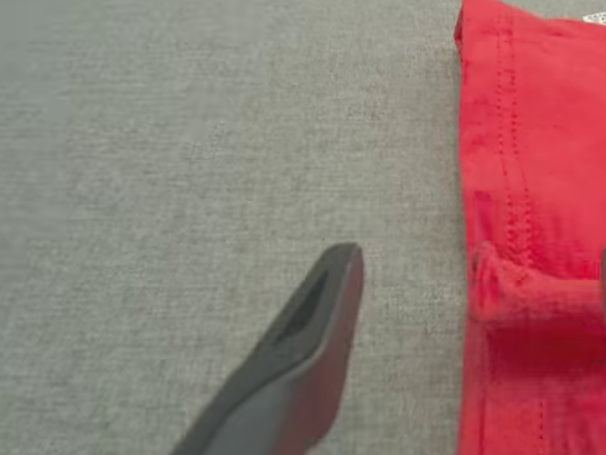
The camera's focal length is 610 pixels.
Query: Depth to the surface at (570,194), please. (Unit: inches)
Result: 5.9 inches
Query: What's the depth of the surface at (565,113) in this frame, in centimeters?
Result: 16.9 centimeters
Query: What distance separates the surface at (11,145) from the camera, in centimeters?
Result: 22.2 centimeters
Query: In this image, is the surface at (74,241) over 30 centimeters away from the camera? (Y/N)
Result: N
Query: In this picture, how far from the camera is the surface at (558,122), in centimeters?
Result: 16.8 centimeters
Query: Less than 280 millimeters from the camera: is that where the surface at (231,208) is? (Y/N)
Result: Y
